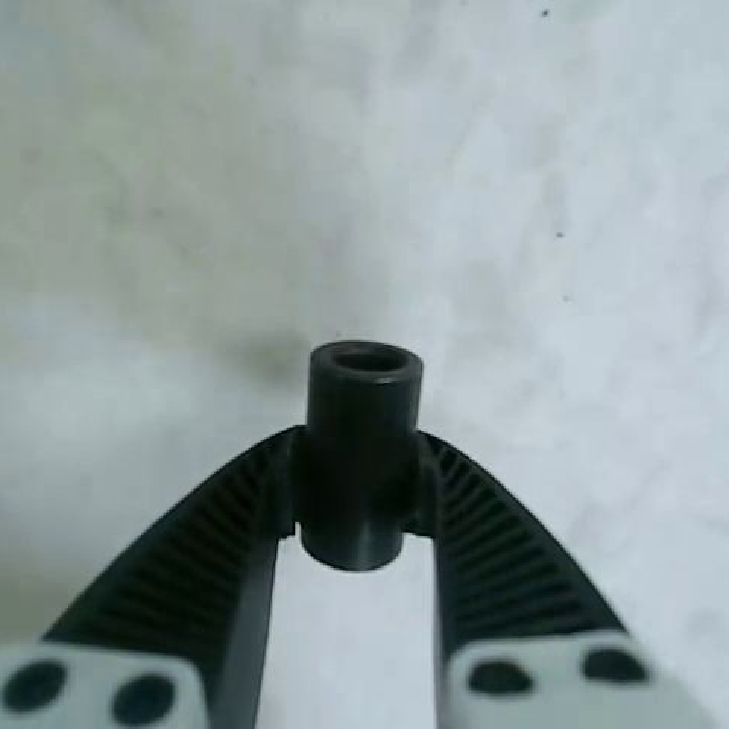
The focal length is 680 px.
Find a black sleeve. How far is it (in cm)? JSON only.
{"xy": [363, 441], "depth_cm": 11.4}
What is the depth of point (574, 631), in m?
0.083
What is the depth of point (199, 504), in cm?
10.9
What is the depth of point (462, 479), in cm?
11.6
